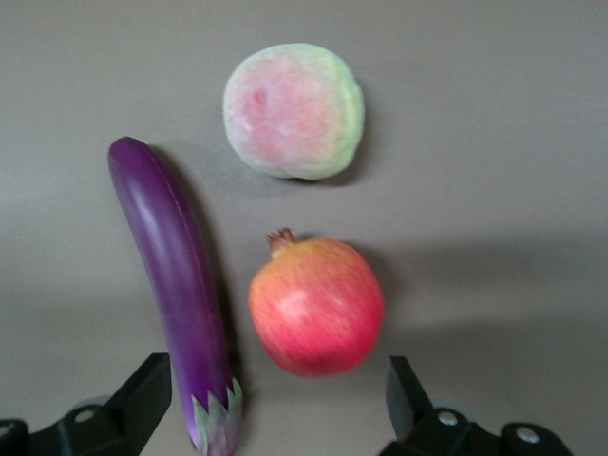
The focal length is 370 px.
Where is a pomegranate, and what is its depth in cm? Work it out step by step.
Pixel: (316, 307)
Opposite edges: (299, 376), (331, 240)
Span in pixels = √((331 − 299)² + (376 − 240)²) = 140 px
Real span ≈ 7.3 cm
Depth = focal length × real span ÷ span in pixels = 370 × 7.3 ÷ 140 = 19.3 cm
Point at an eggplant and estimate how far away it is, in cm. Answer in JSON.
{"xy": [171, 294], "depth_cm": 22.7}
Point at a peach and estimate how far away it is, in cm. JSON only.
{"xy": [294, 110], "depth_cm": 17.8}
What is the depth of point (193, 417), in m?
0.230
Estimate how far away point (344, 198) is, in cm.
24.2
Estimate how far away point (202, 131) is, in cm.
25.6
